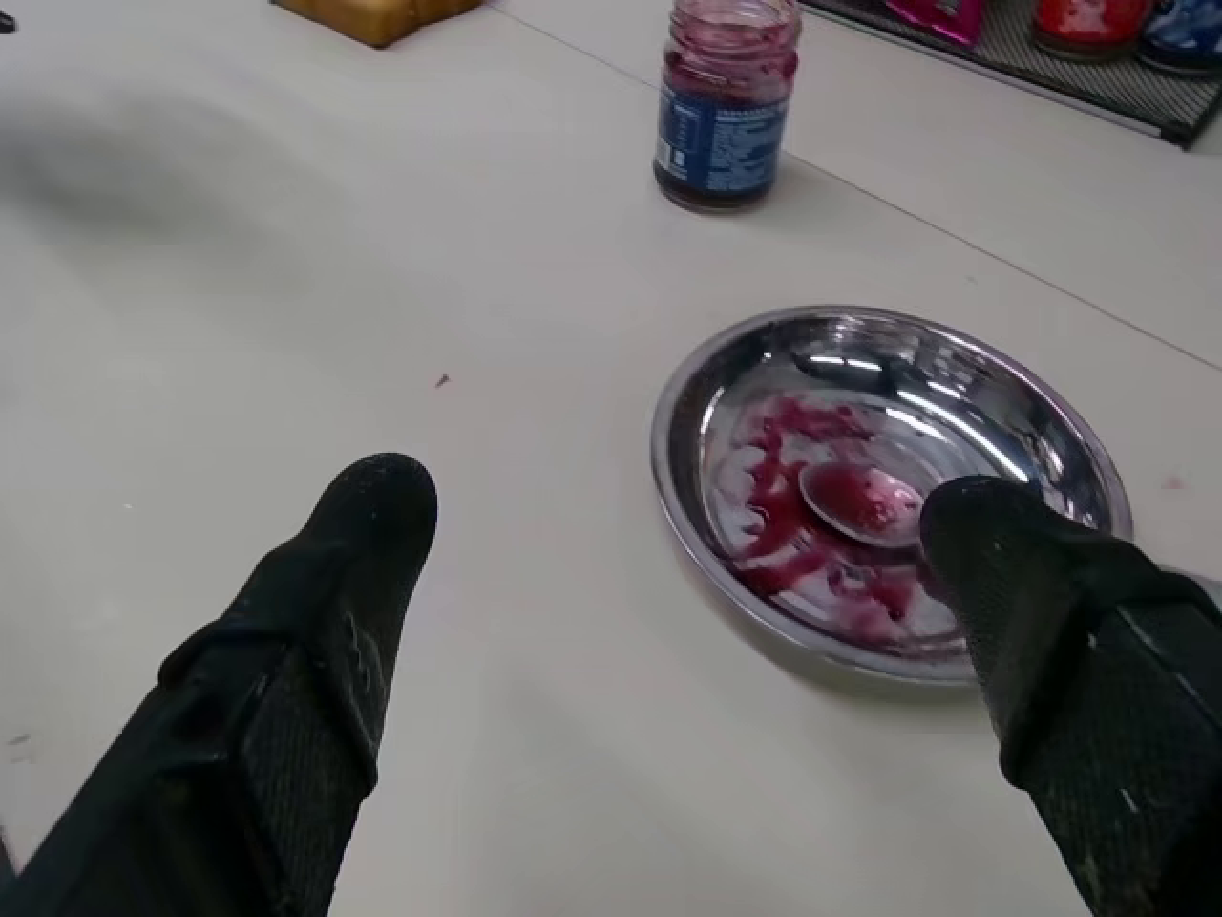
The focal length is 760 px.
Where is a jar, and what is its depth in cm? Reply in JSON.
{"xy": [732, 48], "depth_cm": 29.4}
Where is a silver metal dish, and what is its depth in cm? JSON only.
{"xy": [804, 402], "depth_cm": 26.1}
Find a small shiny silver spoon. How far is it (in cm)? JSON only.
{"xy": [863, 501], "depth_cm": 23.3}
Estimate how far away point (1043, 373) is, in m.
0.281
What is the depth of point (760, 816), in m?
0.179
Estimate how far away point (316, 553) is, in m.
0.076
